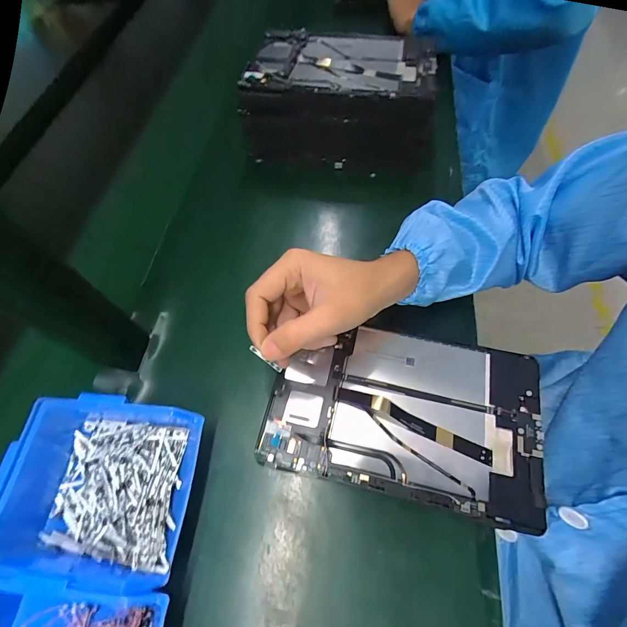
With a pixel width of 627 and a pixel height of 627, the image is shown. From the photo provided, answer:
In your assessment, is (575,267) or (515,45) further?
(515,45)

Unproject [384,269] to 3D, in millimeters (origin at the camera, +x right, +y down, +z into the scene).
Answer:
(61, -38, 295)

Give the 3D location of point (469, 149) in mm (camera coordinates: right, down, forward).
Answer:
(351, -369, 768)

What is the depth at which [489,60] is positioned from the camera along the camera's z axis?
1.798 feet

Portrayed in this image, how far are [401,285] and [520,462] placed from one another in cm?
18.0

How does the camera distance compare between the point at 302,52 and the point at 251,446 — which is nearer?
the point at 251,446

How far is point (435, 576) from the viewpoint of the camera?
0.274 meters

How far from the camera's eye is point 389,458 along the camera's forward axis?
29.5cm

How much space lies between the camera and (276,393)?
1.060 ft

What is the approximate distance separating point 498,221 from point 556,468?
0.747ft

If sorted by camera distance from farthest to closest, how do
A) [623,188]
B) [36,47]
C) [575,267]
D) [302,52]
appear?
[36,47], [302,52], [575,267], [623,188]

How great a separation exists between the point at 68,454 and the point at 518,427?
41.0 cm

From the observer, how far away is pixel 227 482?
32.0cm

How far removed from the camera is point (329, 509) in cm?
29.8

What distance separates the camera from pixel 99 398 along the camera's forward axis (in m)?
0.286

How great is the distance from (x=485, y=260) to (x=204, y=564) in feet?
1.228

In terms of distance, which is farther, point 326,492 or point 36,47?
point 36,47

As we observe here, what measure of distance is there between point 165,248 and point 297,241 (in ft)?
0.589

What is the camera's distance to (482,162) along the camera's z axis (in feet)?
2.672

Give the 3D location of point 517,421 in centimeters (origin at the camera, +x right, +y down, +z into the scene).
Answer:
(18.0, 9.5, 30.2)

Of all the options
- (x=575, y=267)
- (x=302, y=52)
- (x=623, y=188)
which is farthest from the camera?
(x=302, y=52)

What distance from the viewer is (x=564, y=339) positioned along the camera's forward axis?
34.31 inches

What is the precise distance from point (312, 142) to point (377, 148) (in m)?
0.089
